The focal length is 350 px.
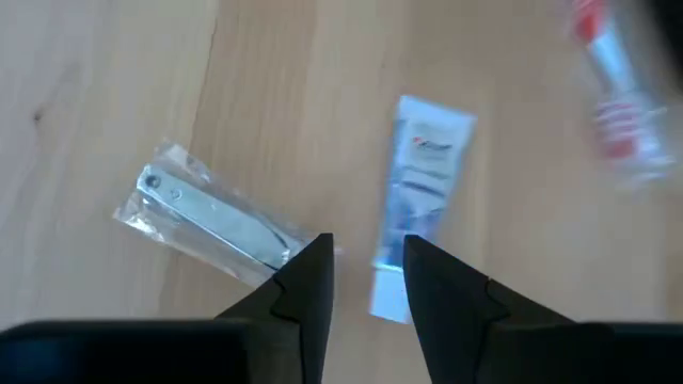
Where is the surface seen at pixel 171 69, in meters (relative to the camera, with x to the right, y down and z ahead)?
(-0.076, -0.055, 0.156)

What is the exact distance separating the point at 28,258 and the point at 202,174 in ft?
0.25

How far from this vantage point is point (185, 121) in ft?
0.50

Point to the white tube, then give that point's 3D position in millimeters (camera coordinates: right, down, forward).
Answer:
(419,193), at (33, 1, 145)

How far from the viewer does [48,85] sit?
0.15 m

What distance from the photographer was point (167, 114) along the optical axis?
153 mm

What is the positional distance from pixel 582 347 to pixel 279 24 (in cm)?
17.0

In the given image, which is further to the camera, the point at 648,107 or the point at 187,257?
the point at 648,107

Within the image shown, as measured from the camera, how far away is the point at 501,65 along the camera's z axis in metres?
0.18

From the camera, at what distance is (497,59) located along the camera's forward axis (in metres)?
0.18

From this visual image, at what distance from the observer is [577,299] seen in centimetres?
16.3

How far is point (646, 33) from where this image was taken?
0.622 ft

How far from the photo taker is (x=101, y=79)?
0.15m

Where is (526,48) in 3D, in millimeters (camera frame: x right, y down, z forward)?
(98, -74, 180)

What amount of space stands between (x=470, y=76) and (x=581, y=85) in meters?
0.06

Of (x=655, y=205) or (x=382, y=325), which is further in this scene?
(x=655, y=205)

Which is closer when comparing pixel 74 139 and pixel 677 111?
pixel 74 139

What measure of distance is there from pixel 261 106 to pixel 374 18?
0.07 m
